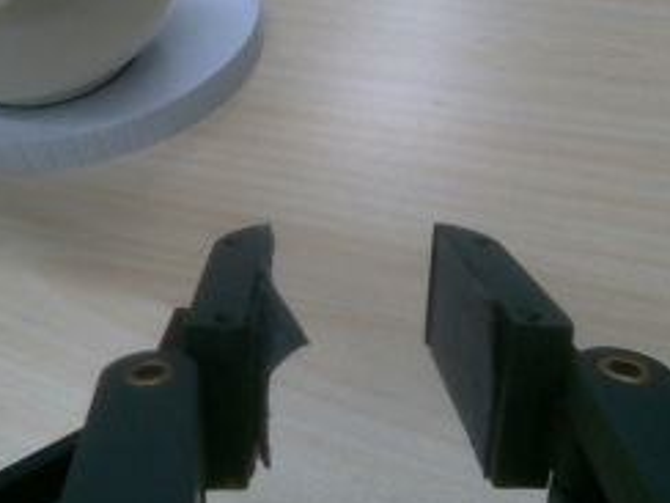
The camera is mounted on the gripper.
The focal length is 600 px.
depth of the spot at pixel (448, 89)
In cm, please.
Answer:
24.5 cm.
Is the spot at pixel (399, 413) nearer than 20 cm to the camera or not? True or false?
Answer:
True.
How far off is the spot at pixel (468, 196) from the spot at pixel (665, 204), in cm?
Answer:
6.4 cm.
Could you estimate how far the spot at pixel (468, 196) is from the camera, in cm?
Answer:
20.9 cm.
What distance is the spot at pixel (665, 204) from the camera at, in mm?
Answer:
204 mm.
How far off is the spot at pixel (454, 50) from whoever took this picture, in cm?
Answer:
26.2 cm.
